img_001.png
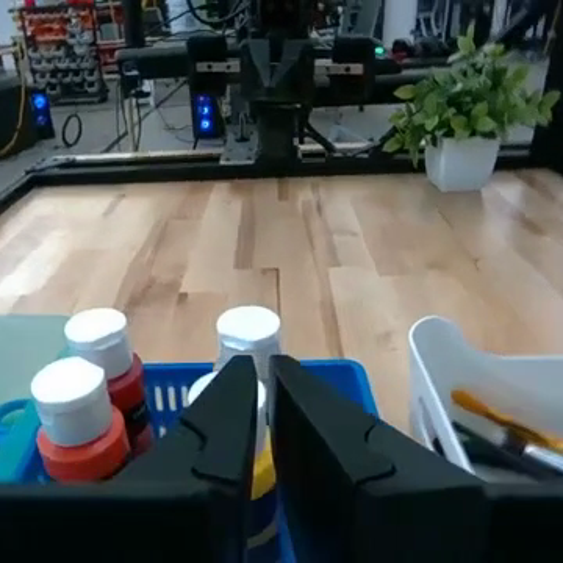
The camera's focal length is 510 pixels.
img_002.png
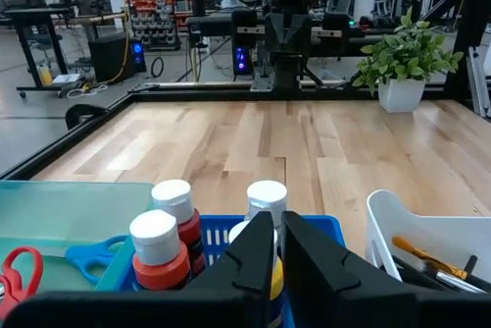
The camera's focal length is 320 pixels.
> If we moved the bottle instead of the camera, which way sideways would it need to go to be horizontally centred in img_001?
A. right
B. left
A
